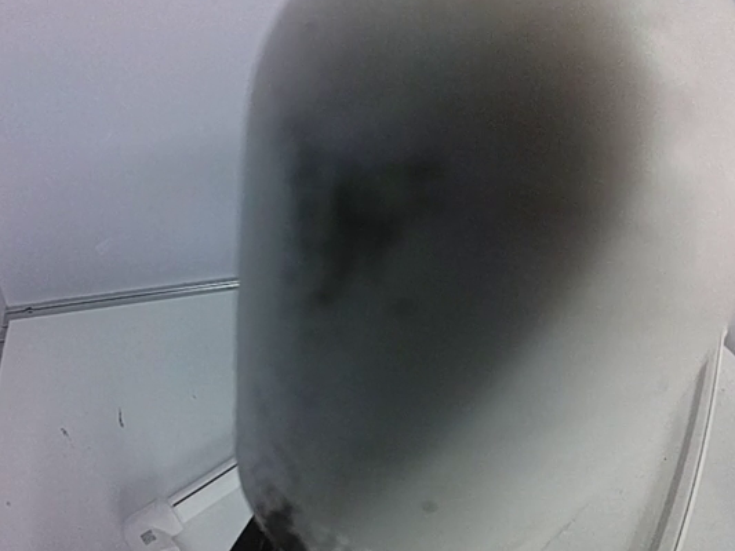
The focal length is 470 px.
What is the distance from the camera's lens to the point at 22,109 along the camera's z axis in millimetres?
403

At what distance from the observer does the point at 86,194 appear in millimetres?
498

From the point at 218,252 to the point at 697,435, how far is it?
0.713m

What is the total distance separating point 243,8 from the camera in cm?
45.5

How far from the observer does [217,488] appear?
0.378 metres

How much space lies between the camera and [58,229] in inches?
19.82

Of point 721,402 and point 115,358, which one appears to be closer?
point 115,358

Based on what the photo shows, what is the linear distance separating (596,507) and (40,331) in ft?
2.225

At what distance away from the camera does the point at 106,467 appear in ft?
1.210

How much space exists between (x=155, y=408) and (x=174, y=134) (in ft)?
1.029

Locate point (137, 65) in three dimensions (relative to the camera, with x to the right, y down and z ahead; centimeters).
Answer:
(-25.2, -23.4, 44.1)

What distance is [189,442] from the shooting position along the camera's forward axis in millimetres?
414

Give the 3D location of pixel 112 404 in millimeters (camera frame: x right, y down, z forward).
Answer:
(-267, 134, 430)

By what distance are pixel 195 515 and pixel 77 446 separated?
5.63 inches

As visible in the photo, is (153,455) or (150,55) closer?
(153,455)

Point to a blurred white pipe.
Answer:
(475,241)

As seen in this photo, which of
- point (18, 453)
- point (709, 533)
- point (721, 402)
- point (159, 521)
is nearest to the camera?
point (159, 521)

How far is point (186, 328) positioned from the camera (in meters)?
0.543
